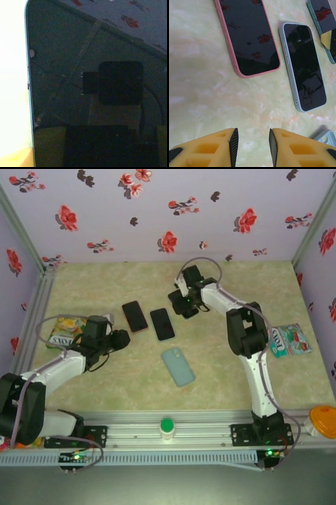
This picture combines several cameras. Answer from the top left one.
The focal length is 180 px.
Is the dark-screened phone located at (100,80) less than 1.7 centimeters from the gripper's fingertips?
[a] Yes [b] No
[b]
